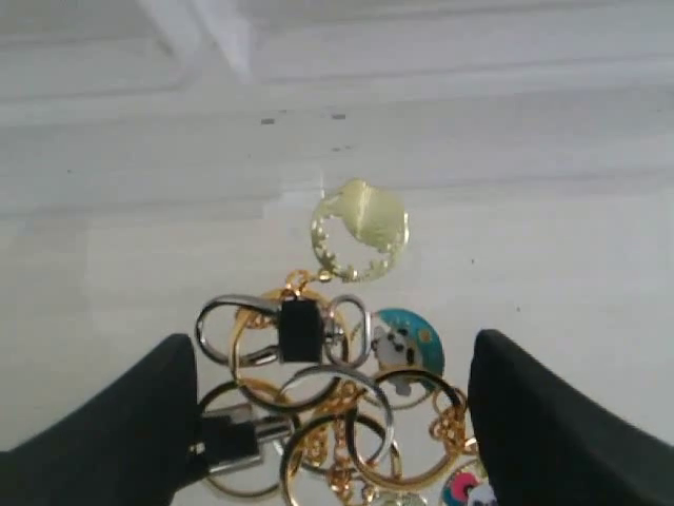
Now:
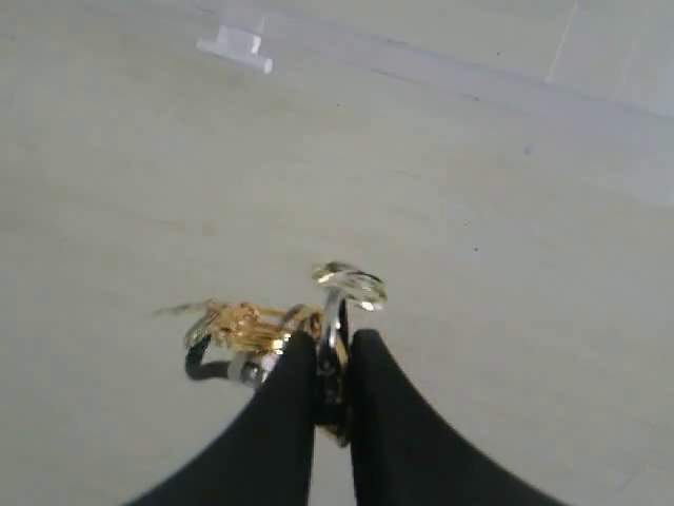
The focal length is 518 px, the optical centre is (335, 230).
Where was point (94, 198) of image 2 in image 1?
out of view
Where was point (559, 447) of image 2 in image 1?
out of view
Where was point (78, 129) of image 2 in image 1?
out of view
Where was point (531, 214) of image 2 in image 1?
out of view
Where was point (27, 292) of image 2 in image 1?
out of view
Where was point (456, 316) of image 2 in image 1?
out of view
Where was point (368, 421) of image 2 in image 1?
on the gripper
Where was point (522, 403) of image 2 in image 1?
out of view
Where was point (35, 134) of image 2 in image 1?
out of view
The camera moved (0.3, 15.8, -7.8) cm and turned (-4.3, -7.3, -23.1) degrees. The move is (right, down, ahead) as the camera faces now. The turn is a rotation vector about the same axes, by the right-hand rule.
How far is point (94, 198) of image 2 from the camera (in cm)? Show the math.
In image 1: out of view, so can't triangulate
Depth ≈ 31.1 cm
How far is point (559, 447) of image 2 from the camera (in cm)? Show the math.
In image 1: out of view, so can't triangulate
Depth ≈ 26.6 cm
